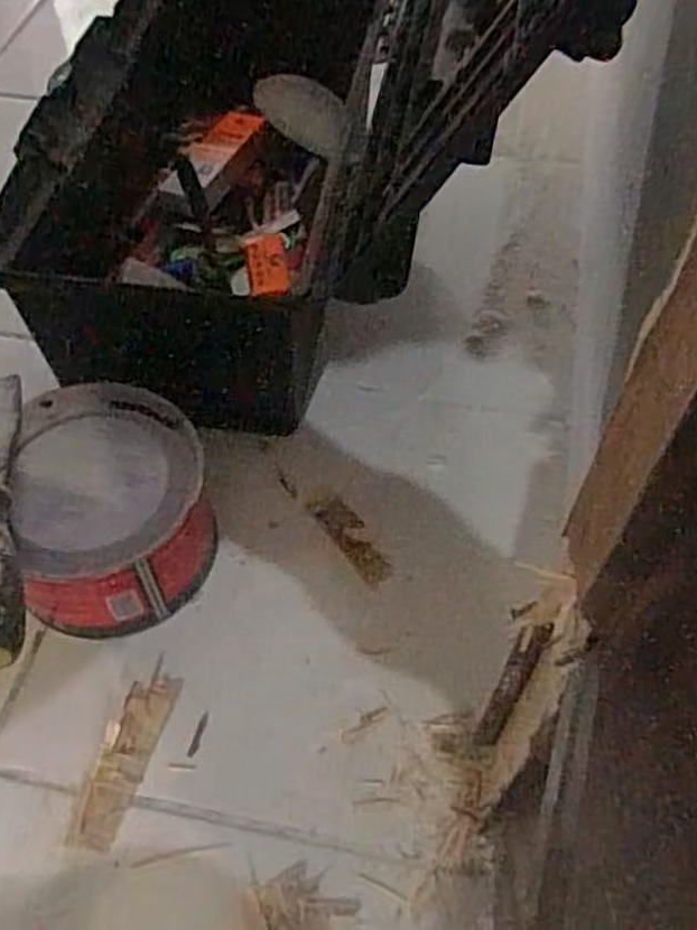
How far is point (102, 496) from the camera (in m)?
0.455
